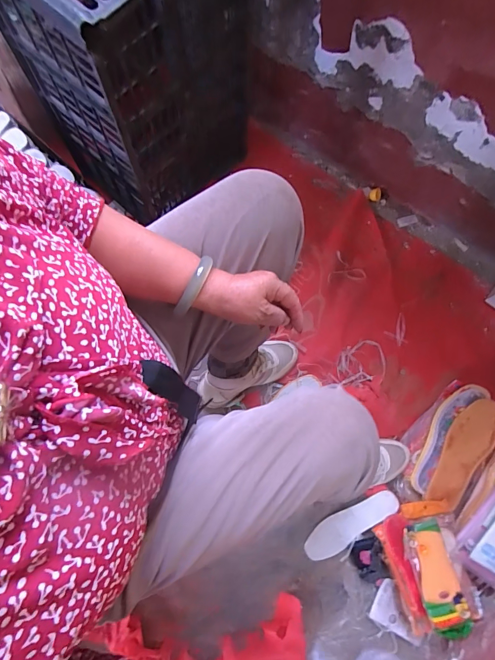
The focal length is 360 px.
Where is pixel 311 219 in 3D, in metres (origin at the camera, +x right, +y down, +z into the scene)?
(0.164, -0.274, 0.970)

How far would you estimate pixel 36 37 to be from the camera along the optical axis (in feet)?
2.056

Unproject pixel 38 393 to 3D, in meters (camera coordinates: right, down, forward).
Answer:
(-0.114, 0.036, 0.188)

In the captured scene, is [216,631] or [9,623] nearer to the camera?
[9,623]

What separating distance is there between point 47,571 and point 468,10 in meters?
0.888

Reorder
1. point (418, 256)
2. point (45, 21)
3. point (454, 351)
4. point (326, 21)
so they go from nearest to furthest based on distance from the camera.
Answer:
point (45, 21) < point (326, 21) < point (454, 351) < point (418, 256)

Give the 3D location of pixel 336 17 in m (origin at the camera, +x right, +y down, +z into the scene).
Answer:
(0.167, -0.586, 0.762)

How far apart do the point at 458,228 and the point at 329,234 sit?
0.313 m

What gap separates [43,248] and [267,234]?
10.33 inches

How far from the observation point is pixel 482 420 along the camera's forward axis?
2.369 feet

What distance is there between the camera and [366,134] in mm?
898

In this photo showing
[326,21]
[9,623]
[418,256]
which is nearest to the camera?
[9,623]

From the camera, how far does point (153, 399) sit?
10.25 inches

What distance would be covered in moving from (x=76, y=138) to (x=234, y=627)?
1.105m

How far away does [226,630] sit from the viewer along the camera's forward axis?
0.660 m

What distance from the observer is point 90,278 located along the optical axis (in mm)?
265

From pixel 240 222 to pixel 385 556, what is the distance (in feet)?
2.266

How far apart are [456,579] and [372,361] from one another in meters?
0.460

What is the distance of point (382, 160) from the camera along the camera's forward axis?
3.040 ft

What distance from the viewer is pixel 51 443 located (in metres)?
0.186

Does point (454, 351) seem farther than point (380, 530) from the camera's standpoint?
Yes

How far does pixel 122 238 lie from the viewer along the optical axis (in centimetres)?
37.3

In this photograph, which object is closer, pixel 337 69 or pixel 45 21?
pixel 45 21
